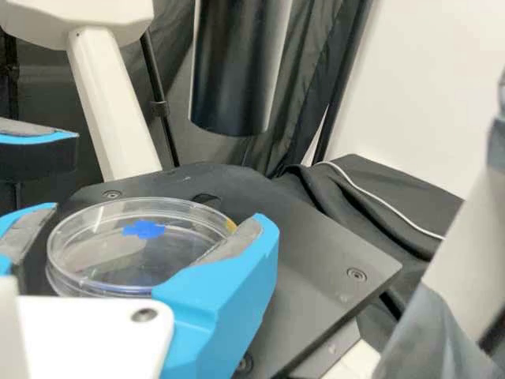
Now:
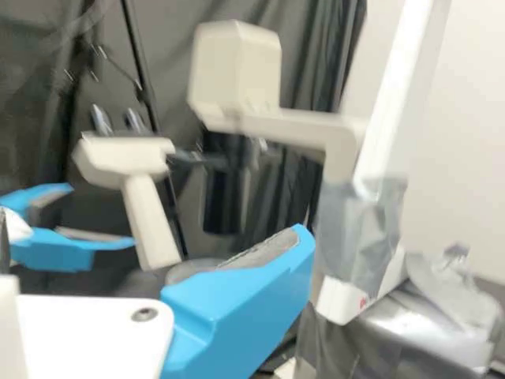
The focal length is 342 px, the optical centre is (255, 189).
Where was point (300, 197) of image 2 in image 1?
[315, 100]
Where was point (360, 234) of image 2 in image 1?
out of view
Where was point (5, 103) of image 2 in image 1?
out of view
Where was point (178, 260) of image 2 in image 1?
[158, 170]
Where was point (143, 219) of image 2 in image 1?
[99, 100]
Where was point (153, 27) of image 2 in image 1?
out of view
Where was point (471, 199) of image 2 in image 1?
out of view
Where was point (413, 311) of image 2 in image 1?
out of view
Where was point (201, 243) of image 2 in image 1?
[195, 147]
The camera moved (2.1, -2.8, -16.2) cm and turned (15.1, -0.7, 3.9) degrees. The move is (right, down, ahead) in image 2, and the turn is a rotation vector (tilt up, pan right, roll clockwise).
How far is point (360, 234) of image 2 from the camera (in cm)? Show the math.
In image 1: out of view, so can't triangulate
Estimated depth ≈ 21.2 cm
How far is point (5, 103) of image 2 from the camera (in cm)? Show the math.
In image 1: out of view, so can't triangulate
Estimated depth ≈ 64.1 cm
